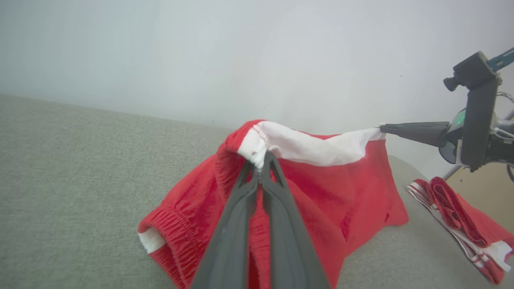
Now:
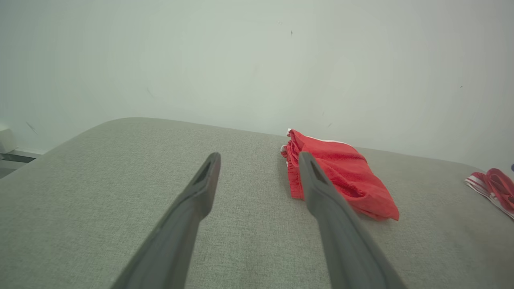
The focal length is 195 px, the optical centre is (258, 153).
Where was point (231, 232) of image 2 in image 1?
out of view
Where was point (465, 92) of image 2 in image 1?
[401, 82]
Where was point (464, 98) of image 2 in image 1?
[399, 88]
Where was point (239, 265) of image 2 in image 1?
out of view
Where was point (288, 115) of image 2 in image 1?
[211, 91]
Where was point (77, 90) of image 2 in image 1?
out of view
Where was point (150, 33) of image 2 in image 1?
out of view
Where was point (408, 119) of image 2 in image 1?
[348, 106]
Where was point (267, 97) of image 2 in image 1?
[178, 61]
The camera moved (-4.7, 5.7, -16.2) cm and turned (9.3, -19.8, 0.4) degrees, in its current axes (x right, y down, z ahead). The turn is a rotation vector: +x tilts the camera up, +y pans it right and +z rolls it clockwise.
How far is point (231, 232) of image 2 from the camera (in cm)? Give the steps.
Match in image 1: out of view, so can't triangulate
Depth by eye ~ 22.5 cm
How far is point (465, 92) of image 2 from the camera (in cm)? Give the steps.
Match in image 1: (401, 82)
Lens distortion: too large to triangulate
Depth by eye ~ 59.3 cm
